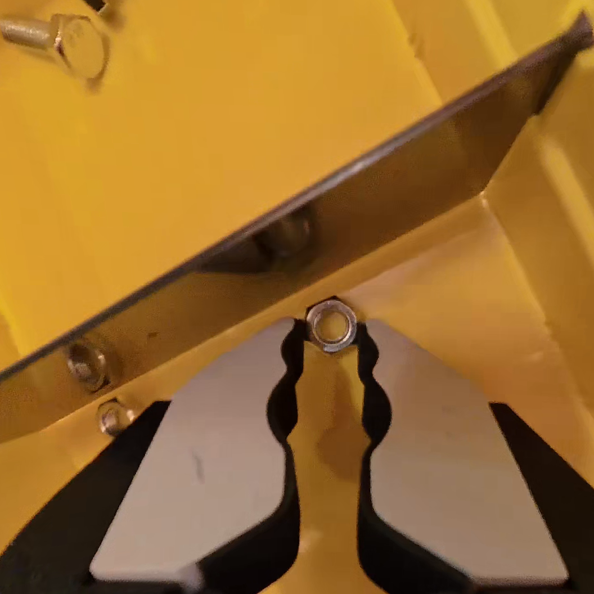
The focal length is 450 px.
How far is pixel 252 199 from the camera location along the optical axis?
160mm

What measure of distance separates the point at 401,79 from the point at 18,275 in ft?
0.525

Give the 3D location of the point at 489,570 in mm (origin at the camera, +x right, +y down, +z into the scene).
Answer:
(27, 38, 56)

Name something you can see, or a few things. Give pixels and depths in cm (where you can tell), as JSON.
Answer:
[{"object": "shiny metal divider", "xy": [315, 220]}, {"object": "small steel nut", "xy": [329, 326], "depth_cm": 14.0}]

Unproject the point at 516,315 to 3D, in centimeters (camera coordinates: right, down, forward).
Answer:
(6.9, 0.7, 13.7)

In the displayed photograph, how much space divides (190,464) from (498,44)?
0.317ft

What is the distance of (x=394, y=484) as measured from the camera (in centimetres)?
7.1

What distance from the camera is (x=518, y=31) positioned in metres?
0.084

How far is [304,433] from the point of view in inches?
6.11

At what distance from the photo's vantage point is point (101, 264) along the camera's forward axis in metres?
0.179

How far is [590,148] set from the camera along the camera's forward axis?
0.246 ft

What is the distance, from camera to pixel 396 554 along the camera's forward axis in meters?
0.063

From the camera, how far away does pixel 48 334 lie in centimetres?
18.8
